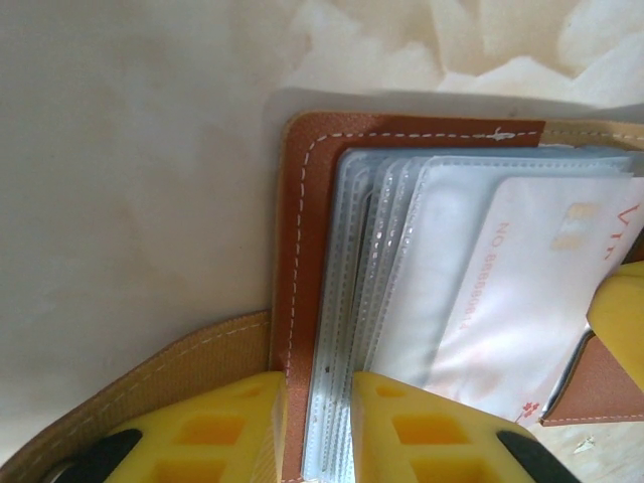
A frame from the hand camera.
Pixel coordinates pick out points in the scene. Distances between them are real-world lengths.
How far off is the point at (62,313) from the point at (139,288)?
0.014 meters.
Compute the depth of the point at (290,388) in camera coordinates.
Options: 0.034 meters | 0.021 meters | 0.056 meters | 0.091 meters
0.091 meters
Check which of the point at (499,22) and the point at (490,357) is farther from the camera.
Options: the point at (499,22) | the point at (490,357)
the point at (490,357)
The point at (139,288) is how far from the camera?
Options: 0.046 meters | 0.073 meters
0.073 meters
